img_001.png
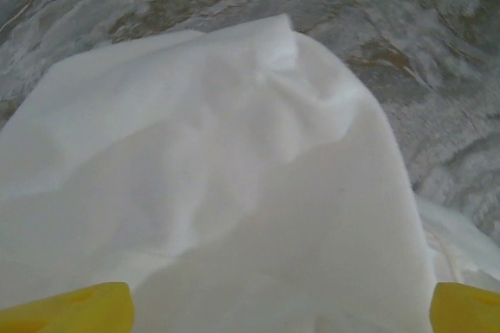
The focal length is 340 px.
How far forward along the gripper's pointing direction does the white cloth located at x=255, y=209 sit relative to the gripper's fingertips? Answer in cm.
About 6.3 cm
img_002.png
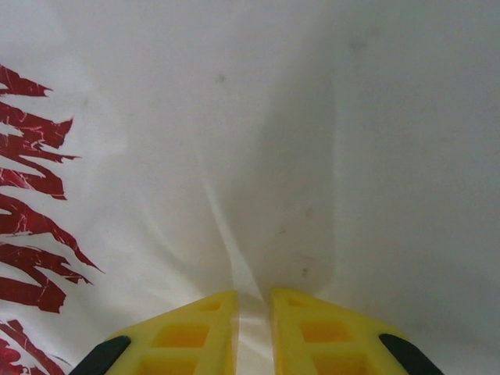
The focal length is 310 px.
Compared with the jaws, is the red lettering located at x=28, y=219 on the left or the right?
Left
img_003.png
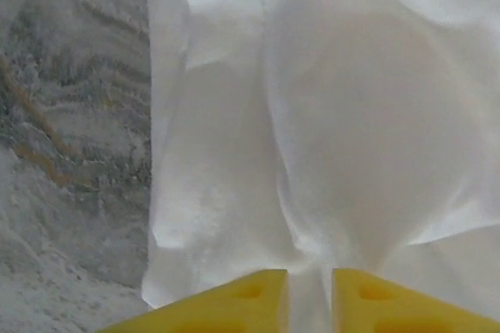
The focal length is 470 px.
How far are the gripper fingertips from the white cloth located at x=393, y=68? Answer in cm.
About 7.1 cm
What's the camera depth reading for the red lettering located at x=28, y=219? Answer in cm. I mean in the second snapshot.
About 12.5 cm
